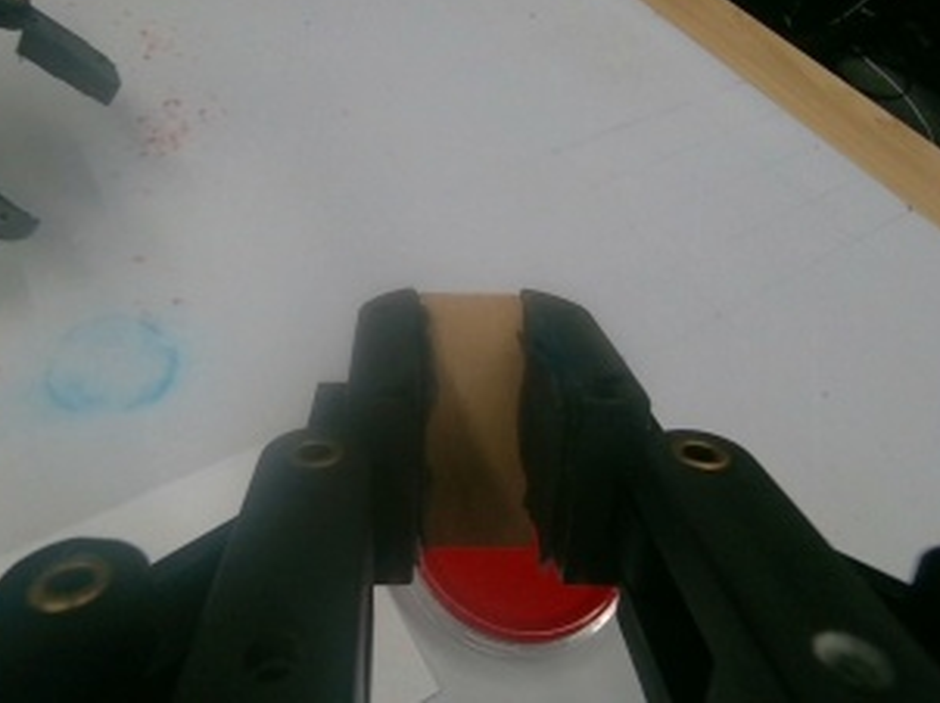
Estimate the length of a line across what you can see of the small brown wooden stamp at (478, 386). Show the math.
Physical size ≈ 3.6 cm
Opposite edges: (477, 293), (480, 542)
Size in the image = √((480 − 477)² + (542 − 293)²) = 249 px
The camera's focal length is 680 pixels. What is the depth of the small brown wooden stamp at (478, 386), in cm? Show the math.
Depth = focal length × physical size / size in the image = 680 × 3.6 / 249 = 9.8 cm
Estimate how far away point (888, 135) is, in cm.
42.5
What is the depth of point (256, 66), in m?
0.37
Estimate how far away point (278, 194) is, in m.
0.32
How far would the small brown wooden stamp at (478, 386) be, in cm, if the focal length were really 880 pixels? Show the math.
Depth = focal length × physical size / size in the image = 880 × 3.6 / 249 = 12.7 cm
